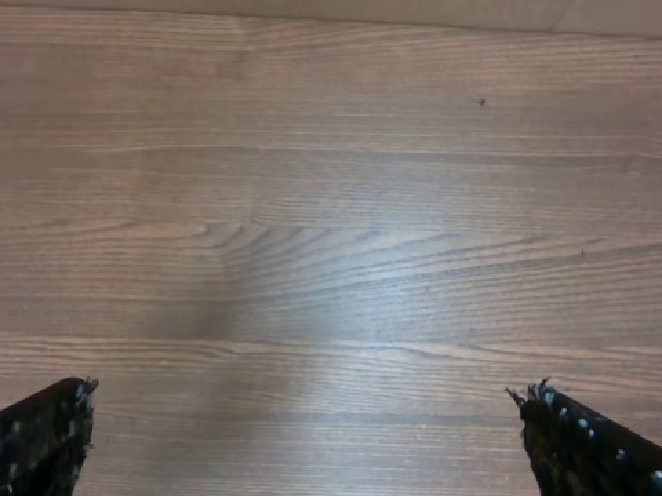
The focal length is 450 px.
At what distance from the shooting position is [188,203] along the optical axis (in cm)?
48.3

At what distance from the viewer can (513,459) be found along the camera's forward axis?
46.2 centimetres

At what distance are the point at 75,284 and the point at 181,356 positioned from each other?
0.446 ft

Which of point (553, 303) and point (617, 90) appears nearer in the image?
point (553, 303)

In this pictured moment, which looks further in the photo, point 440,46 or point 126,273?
point 440,46

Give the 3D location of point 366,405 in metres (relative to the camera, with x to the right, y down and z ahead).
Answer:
(0.035, 0.162, 0.459)

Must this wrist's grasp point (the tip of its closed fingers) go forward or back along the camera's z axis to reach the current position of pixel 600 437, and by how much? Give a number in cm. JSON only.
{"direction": "back", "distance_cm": 2.2}

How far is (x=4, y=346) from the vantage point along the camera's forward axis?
1.447 ft

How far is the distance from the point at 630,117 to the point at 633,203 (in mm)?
106

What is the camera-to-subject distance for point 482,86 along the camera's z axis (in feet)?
1.757

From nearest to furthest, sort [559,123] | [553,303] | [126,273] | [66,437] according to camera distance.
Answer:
[66,437], [126,273], [553,303], [559,123]

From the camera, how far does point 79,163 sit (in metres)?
0.481

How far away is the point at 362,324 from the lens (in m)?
0.474

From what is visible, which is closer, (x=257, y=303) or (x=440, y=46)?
(x=257, y=303)

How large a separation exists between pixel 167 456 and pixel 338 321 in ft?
0.711

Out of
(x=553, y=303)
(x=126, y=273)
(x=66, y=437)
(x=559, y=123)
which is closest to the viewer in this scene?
(x=66, y=437)

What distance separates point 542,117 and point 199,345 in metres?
0.468

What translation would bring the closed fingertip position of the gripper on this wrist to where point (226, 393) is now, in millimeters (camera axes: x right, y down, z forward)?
(-102, 114, 355)

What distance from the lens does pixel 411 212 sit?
1.643ft

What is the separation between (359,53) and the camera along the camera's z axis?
531mm

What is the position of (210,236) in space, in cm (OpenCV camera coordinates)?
(-13.0, -1.3, 47.8)

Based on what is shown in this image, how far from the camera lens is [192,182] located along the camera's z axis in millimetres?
487

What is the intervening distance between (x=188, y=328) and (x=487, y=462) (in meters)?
0.336

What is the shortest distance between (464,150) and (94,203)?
41.6 cm

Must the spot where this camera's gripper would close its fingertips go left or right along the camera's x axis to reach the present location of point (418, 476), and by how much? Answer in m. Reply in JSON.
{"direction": "right", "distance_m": 0.092}

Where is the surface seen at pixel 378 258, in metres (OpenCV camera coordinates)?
(0.051, 0.011, 0.488)

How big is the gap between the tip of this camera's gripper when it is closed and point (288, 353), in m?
0.377
